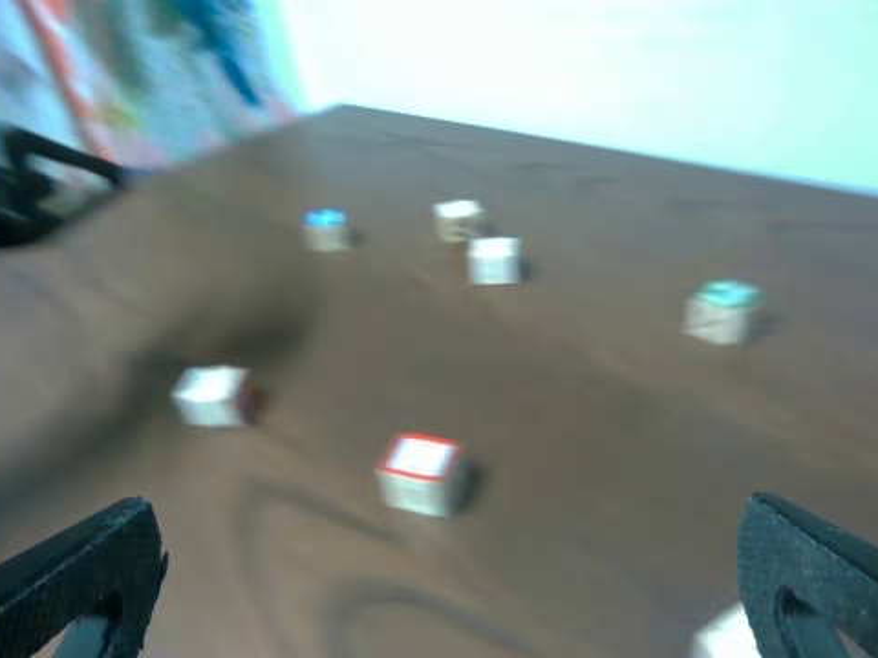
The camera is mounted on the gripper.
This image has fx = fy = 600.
Width across the white block at (494, 253), please. Give it in inches. 1.6 inches
What is the depth value of the white block at (494, 253)? Give it in inches. 19.1 inches
